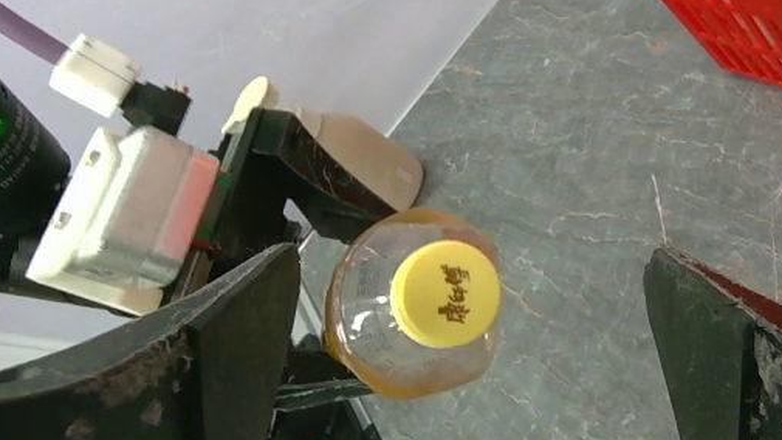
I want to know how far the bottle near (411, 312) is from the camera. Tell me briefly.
Close to 6.6 inches.

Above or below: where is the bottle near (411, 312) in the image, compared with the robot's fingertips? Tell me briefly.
In the image, the bottle near (411, 312) is below the robot's fingertips.

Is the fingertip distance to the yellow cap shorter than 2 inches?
Yes

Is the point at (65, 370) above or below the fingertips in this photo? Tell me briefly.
The point at (65, 370) appears below the fingertips in the photo.

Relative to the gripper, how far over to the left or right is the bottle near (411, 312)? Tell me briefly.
Maybe 0.7 inches left.

